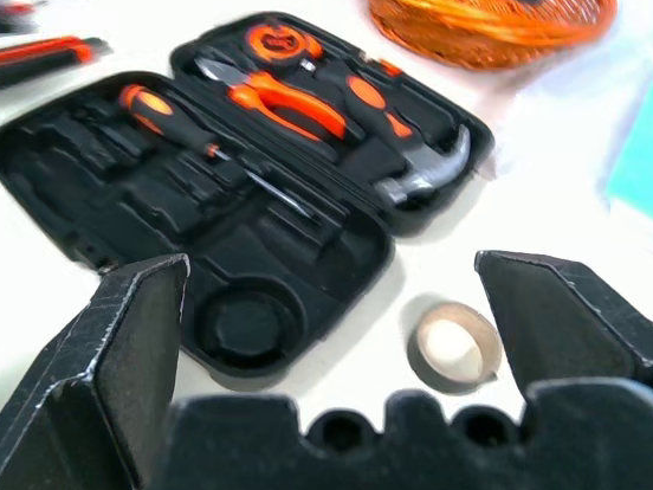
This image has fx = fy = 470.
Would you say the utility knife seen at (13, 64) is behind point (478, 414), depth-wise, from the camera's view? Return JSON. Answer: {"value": true}
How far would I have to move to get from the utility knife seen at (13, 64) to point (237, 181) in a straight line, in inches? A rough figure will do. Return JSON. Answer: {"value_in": 8}
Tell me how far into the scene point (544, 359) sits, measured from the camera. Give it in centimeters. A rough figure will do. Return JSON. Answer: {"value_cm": 8}
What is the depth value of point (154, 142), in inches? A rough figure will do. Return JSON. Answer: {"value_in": 12}
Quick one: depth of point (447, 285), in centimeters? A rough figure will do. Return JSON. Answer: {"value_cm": 29}
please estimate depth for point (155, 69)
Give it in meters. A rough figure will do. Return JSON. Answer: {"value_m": 0.39}
